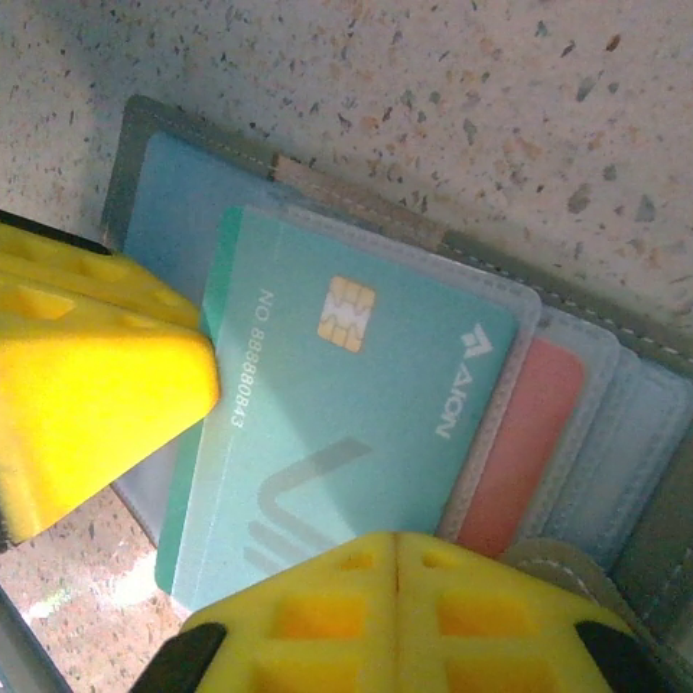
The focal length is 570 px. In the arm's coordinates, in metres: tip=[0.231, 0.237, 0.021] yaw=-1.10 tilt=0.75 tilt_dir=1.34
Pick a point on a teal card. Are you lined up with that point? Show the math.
Teal card: at (345, 433)
Going straight down, the gripper lands at: (438, 540)
Offset right in the picture ≈ -0.008 m
Offset up in the picture ≈ 0.021 m
Picture right, in the arm's axes = (cos(yaw), sin(yaw)) = (cos(-1.10), sin(-1.10)) = (0.454, -0.891)
Picture up, in the arm's axes = (-sin(yaw), cos(yaw)) = (0.891, 0.454)
Move = offset right · picture right + offset up · picture up = -0.008 · (0.454, -0.891) + 0.021 · (0.891, 0.454) = (0.015, 0.017) m
New position = tip + move = (0.231, 0.237) + (0.015, 0.017) = (0.246, 0.254) m
Length of the move = √(0.015² + 0.017²) = 0.023 m
Lined up (within 0.02 m)? 0.023 ≥ 0.02, so no
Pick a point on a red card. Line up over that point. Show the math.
Red card: at (539, 433)
Going straight down, the gripper lands at: (438, 540)
Offset right in the picture ≈ 0.023 m
Offset up in the picture ≈ 0.022 m
Picture right, in the arm's axes = (cos(yaw), sin(yaw)) = (cos(-1.10), sin(-1.10)) = (0.454, -0.891)
Picture up, in the arm's axes = (-sin(yaw), cos(yaw)) = (0.891, 0.454)
Move = offset right · picture right + offset up · picture up = 0.023 · (0.454, -0.891) + 0.022 · (0.891, 0.454) = (0.030, -0.011) m
New position = tip + move = (0.231, 0.237) + (0.030, -0.011) = (0.261, 0.226) m
Length of the move = √(0.030² + (-0.011)²) = 0.032 m
Lined up before the move (within 0.02 m)? 0.032 ≥ 0.02, so no
